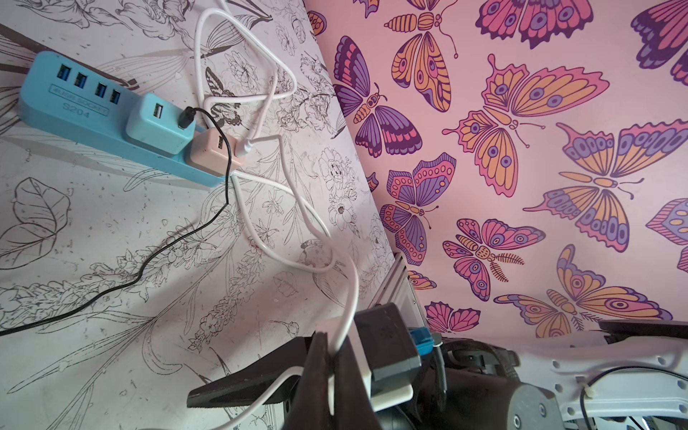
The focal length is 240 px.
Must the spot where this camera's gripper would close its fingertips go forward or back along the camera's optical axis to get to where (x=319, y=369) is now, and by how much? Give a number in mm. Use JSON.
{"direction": "back", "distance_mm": 21}

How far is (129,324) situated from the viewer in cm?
20.8

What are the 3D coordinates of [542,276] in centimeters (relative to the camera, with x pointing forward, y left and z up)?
(55.7, -48.6, -14.3)

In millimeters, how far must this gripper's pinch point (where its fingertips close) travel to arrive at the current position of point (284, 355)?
101

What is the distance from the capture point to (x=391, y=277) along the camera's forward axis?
0.620 m

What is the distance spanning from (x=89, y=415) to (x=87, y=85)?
0.241 m

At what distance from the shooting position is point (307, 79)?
53.2 cm

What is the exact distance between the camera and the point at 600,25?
404 millimetres

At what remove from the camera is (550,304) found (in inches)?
22.30

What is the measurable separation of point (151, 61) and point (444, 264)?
70.4cm

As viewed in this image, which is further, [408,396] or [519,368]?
[519,368]

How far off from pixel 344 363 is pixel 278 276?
0.930ft

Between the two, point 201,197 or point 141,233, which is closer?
point 141,233

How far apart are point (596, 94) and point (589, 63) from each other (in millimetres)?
53

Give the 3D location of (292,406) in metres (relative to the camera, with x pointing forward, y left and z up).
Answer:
(0.062, 0.010, -0.047)

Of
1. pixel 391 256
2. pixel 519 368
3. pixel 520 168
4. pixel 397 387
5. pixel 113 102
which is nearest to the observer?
pixel 397 387

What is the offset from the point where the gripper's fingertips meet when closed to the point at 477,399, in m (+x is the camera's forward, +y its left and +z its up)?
(0.061, -0.094, -0.064)

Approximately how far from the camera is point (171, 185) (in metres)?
0.260

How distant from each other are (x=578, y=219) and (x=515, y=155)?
174 millimetres

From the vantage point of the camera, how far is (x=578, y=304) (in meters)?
0.541

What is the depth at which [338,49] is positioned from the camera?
24.55 inches

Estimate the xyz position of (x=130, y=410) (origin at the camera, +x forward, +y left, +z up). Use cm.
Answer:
(19.6, 16.4, -15.2)

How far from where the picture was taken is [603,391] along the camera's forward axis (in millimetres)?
222

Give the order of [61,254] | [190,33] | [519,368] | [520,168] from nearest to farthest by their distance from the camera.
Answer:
[61,254]
[519,368]
[190,33]
[520,168]

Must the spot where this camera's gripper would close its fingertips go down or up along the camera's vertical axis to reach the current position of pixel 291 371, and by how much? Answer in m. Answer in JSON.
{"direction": "down", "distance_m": 0.054}

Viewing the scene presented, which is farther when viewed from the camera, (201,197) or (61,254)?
(201,197)

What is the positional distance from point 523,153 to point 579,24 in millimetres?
210
